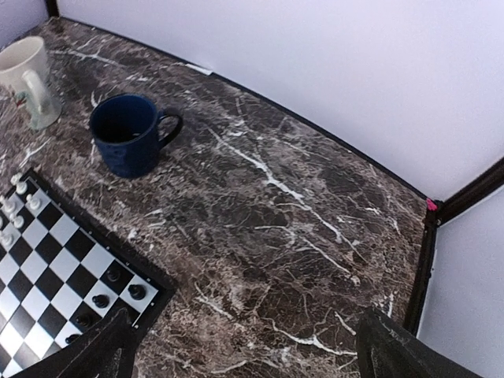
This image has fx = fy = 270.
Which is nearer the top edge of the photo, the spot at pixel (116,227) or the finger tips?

the spot at pixel (116,227)

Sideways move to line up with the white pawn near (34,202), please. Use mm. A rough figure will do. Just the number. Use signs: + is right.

-287

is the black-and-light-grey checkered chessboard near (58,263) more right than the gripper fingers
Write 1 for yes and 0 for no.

0

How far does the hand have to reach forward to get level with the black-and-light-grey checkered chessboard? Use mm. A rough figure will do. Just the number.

136

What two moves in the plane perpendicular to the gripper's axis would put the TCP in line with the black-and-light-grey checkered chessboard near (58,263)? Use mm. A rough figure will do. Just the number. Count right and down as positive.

(-224, 106)

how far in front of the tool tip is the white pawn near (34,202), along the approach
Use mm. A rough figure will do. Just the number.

190

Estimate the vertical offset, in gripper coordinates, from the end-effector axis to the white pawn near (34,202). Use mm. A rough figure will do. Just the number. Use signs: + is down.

54

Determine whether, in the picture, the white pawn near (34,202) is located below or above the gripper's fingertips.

above

